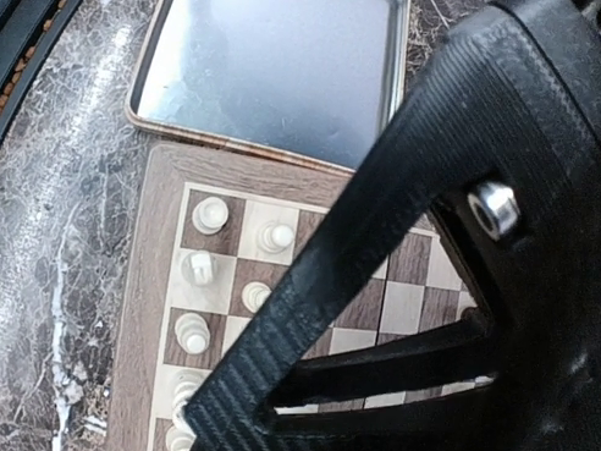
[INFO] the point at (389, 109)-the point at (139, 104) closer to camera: The point at (139, 104).
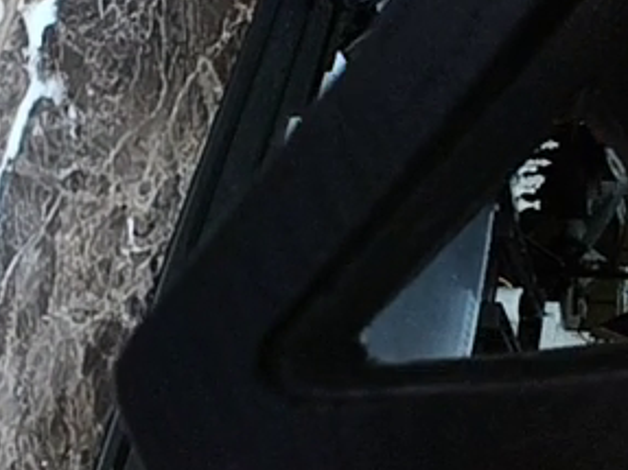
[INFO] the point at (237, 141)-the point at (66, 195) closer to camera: The point at (66, 195).
